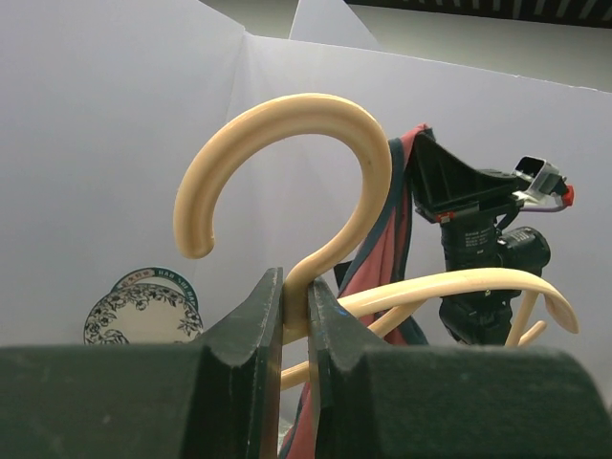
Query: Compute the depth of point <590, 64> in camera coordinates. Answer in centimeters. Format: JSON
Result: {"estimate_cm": 281.5}
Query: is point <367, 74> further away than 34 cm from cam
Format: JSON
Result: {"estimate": true}
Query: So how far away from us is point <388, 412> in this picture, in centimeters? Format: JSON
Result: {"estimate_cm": 3.3}
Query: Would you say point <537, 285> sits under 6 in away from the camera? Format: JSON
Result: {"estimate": false}
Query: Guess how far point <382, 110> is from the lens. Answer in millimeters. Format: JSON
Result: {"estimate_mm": 815}
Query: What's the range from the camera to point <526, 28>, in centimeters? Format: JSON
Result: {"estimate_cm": 297.9}
